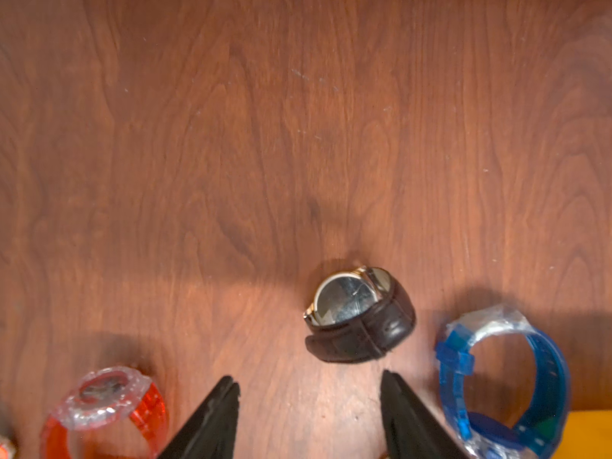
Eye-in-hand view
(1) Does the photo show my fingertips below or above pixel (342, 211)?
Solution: Below.
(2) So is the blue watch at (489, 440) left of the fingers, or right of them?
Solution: Right.
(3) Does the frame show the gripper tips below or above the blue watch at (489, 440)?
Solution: Above.
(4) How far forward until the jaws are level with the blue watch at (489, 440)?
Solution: 1.5 cm.
